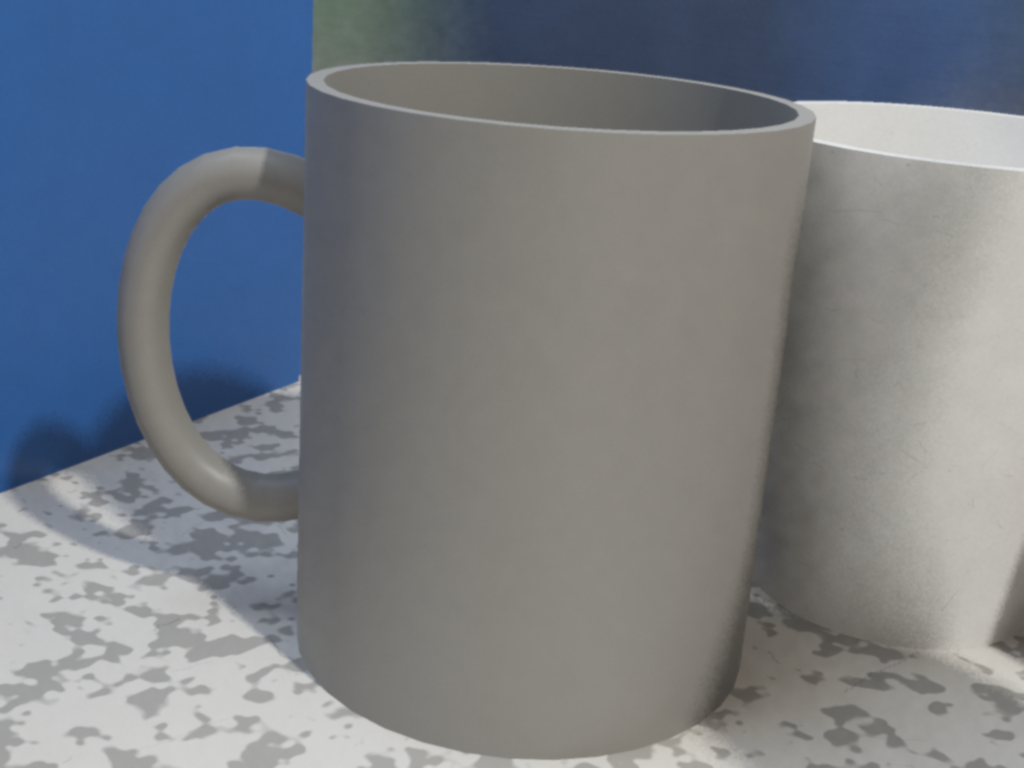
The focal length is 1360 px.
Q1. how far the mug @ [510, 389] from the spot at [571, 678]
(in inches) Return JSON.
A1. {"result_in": 2.1}

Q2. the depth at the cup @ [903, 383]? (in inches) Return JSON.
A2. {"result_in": 10.3}

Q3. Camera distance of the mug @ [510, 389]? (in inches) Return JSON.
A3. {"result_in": 8.6}

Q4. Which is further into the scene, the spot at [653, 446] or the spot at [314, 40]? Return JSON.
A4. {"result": "spot at [314, 40]"}

